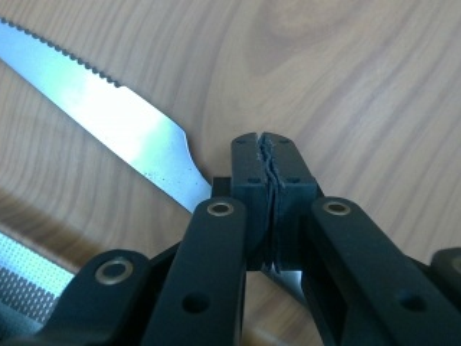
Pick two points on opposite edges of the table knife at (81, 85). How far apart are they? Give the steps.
Real span ≈ 1.8 cm
Opposite edges: (62, 110), (94, 69)
Span in pixels = sqrt((94 - 62)^2 + (110 - 69)^2) = 52 px
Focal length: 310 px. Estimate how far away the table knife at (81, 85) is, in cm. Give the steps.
Depth = focal length * real span / span in pixels = 310 * 1.8 / 52 = 10.7 cm
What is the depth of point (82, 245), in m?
0.11
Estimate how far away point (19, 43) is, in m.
0.11
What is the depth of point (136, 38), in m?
0.11
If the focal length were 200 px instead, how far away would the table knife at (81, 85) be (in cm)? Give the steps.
Depth = focal length * real span / span in pixels = 200 * 1.8 / 52 = 6.9 cm
